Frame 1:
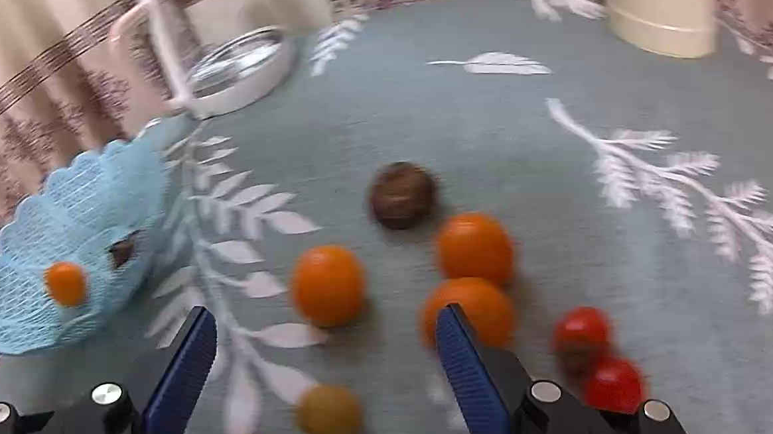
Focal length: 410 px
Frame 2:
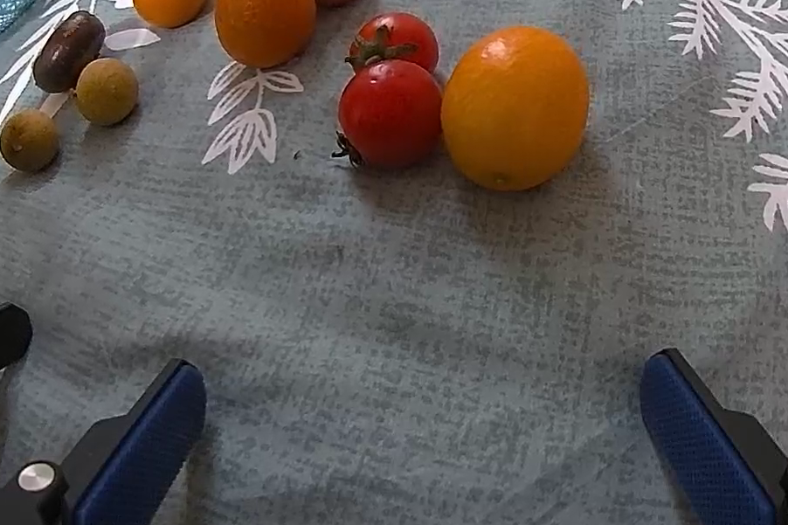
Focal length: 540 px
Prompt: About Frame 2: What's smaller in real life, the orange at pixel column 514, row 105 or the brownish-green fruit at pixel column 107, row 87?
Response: The brownish-green fruit

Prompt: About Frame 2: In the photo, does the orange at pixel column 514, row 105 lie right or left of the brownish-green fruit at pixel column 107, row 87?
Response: Right

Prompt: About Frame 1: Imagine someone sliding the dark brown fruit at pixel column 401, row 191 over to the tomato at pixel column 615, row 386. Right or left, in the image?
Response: Right

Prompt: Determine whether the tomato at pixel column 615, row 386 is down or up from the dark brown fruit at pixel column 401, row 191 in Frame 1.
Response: Down

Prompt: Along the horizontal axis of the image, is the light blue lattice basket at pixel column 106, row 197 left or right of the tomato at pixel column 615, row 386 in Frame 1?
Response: Left

